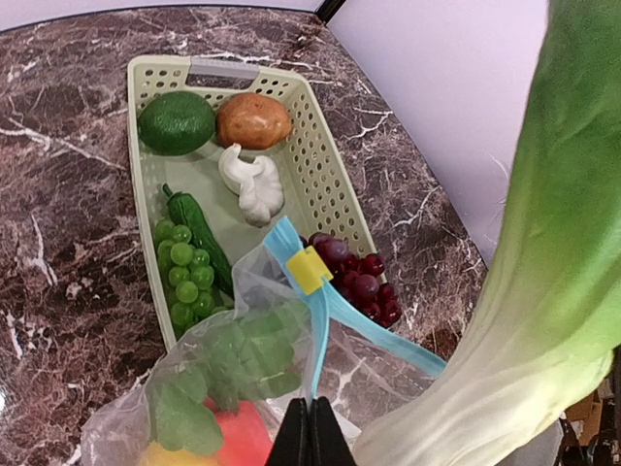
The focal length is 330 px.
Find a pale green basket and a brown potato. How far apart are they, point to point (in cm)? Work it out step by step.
Pale green basket: at (320, 198), depth ~ 37.6 cm
Brown potato: at (255, 121), depth ~ 34.3 cm
Gap in the image plane ~ 10.7 cm
Depth gap = 37.6 - 34.3 = 3.3 cm
Total distance = sqrt(gap in the image plane**2 + depth gap**2) = sqrt(10.7**2 + 3.3**2) = 11.2 cm
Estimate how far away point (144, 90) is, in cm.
29.2
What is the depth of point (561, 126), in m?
0.07
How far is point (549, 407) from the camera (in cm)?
7.4
